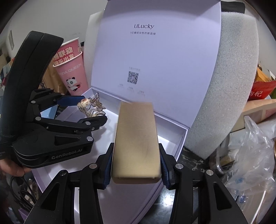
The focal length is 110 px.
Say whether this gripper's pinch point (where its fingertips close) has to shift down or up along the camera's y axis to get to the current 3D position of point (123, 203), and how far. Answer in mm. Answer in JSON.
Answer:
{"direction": "down", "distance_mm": 101}

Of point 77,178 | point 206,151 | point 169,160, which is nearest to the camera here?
point 77,178

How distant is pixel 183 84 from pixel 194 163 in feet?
0.472

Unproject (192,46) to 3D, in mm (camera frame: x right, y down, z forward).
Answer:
(72, -90, 98)

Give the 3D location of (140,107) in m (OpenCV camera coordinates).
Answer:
(0.006, -0.013, 0.133)

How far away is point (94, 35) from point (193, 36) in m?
0.208

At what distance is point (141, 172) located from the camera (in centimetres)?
7.9

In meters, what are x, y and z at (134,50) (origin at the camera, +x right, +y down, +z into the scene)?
(-0.003, -0.106, 0.143)

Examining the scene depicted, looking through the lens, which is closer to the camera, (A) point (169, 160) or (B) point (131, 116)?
(A) point (169, 160)

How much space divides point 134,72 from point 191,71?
86 mm

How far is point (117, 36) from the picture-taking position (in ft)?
0.480

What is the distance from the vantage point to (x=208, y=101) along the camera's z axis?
4.63 inches

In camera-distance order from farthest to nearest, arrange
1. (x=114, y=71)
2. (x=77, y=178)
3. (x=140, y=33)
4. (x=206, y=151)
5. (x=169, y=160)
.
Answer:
1. (x=114, y=71)
2. (x=206, y=151)
3. (x=140, y=33)
4. (x=169, y=160)
5. (x=77, y=178)

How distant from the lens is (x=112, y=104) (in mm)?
220

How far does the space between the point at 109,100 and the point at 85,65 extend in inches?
5.04

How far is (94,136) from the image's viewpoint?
208mm

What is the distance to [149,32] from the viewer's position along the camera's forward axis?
0.119 meters

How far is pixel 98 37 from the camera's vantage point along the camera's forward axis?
0.167 metres

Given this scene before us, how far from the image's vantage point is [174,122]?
153 millimetres

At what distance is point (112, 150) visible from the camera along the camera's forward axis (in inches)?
3.84

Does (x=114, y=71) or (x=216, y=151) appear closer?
(x=216, y=151)

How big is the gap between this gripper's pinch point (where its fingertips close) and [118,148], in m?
0.042

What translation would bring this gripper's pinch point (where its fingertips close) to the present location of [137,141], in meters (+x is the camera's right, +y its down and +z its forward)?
(0.001, -0.014, -0.030)

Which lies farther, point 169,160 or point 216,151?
point 216,151

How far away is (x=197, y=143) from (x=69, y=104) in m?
0.228

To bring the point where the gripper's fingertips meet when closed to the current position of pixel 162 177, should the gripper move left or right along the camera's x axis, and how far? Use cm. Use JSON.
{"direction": "right", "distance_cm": 2.1}

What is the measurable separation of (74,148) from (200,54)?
0.175 metres
